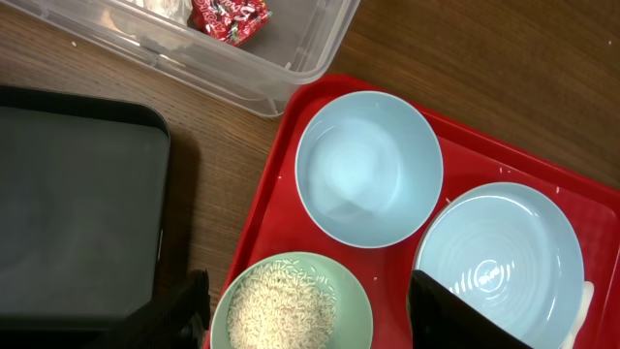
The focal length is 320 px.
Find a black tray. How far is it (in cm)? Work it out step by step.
Location: (84, 144)
Opposite edges: (84, 97), (84, 329)
Apparent size = 329 - 97 = 232 px
True size ≈ 17.6 cm
Depth = focal length * true size / apparent size = 320 * 17.6 / 232 = 24.3 cm
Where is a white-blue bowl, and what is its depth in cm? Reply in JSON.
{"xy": [369, 164], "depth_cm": 28.5}
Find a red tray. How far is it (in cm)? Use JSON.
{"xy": [482, 161], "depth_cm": 31.0}
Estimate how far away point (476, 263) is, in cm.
30.7
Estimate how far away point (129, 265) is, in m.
0.248
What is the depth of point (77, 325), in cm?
24.1
